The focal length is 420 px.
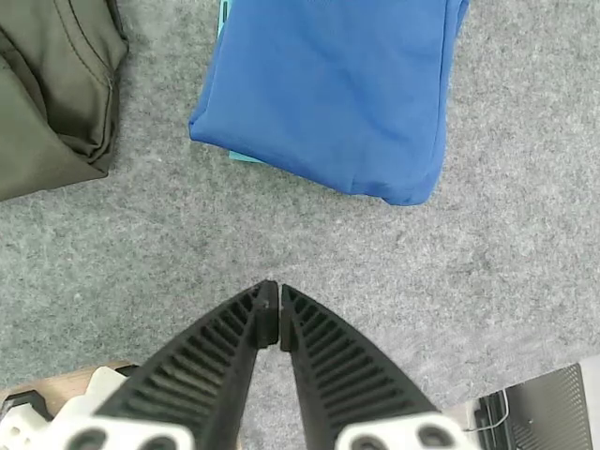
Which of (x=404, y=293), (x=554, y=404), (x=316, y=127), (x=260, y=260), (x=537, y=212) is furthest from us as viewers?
(x=554, y=404)

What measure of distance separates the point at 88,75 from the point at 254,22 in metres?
0.097

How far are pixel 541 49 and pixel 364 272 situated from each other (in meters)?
0.232

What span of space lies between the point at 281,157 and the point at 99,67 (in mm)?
114

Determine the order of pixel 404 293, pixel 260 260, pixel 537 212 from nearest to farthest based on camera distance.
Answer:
pixel 260 260 < pixel 404 293 < pixel 537 212

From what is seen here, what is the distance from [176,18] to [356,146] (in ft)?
0.428

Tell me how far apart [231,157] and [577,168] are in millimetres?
290

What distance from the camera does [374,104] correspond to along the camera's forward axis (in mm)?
244

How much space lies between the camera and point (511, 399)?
1002 mm

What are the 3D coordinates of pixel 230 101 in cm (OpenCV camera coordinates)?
(-4.1, -6.5, 22.2)

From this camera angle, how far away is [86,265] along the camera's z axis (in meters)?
0.239

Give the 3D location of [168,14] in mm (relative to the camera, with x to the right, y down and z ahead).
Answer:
(-82, -124, 248)

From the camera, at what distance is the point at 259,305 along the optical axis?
0.401 feet

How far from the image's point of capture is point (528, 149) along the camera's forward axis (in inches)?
13.32

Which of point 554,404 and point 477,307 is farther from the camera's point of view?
point 554,404

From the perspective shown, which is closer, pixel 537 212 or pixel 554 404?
pixel 537 212

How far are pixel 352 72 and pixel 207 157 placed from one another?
9.9 centimetres

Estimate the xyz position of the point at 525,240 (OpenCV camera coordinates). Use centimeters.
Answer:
(17.4, 1.2, 34.0)

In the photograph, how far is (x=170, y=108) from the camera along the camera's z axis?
0.821 feet

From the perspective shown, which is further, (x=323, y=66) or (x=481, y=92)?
(x=481, y=92)

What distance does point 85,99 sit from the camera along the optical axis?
0.236 meters

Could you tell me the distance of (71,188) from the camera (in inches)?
9.27

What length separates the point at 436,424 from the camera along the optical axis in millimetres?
77
